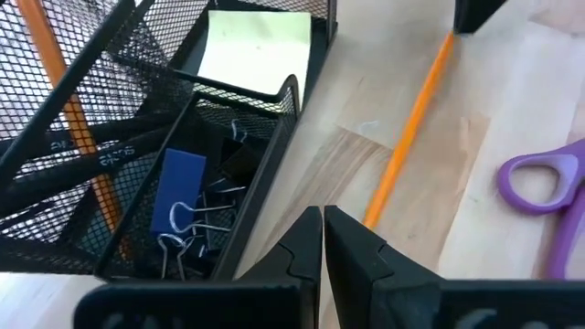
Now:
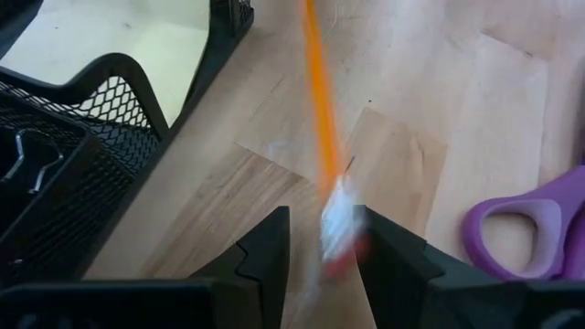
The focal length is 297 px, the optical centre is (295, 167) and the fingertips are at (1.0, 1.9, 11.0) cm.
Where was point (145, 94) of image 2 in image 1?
[296, 95]
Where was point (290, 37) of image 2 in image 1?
[367, 40]
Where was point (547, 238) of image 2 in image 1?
[563, 182]
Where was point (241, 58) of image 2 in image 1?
[333, 60]
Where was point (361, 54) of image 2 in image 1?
[423, 52]
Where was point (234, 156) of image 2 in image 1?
[335, 133]
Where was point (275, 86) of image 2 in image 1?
[360, 80]
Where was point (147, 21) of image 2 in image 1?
[270, 42]
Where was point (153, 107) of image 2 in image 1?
[297, 103]
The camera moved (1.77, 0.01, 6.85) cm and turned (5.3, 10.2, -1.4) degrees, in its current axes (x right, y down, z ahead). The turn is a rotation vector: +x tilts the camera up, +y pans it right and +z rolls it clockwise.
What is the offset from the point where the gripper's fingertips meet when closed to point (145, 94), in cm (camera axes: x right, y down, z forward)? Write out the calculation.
In image 1: (296, 95)
Lens distortion: small
Corrected for the turn = (296, 95) rotated by (-5.3, -10.2, 1.4) degrees = (244, 122)
Disparity in x = 244 - 145 = 99 px
Pixels from centre = 244 - 295 = -51 px
Depth = (focal length * move right - pixels from centre * move ahead) / disparity = (297 * 1.77 - (-51) * 6.85) / 99 = (525.69 - (-349.35)) / 99 = 875.04 / 99 = 8.8 cm
Right of the camera = (x - centre x) * depth / focal length = (145 - 295) * 8.8 / 297 = -4.4 cm
Down from the camera = (y - centre y) * depth / focal length = (94 - 167) * 8.8 / 297 = -2.2 cm
From the fingertips = (right, down, depth) - fingertips = (-4.4, -2.2, 8.8) - (1.0, 1.9, 11.0) = (-5.4, -4.1, -2.2) cm
Is that point where the fingertips would close? no
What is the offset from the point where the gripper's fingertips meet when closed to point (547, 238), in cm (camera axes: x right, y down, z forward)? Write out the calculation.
In image 1: (563, 182)
Lens distortion: small
Corrected for the turn = (563, 182) rotated by (-5.3, -10.2, 1.4) degrees = (481, 211)
Disparity in x = 481 - 547 = -66 px
Pixels from centre = 481 - 295 = 186 px
Depth = (focal length * move right - pixels from centre * move ahead) / disparity = (297 * 1.77 - 186 * 6.85) / (-66) = (525.69 - 1274.1) / (-66) = -748.41 / (-66) = 11.3 cm
Right of the camera ≈ 9.8 cm
Down from the camera ≈ 2.8 cm
From the fingertips = (right, down, depth) - fingertips = (9.8, 2.8, 11.3) - (1.0, 1.9, 11.0) = (8.8, 0.9, 0.3) cm
Is that point where the fingertips would close? no
